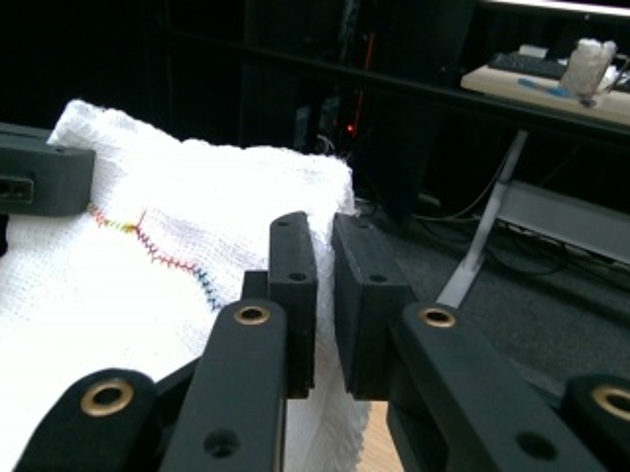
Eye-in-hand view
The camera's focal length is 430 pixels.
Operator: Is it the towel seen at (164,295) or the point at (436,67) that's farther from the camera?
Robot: the point at (436,67)
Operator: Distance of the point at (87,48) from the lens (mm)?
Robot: approximately 1082 mm
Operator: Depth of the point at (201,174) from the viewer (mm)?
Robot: approximately 143 mm
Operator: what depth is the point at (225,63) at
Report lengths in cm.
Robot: approximately 123.1 cm
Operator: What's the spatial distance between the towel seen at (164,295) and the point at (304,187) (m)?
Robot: approximately 0.051 m
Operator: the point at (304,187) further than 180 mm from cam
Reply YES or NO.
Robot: NO
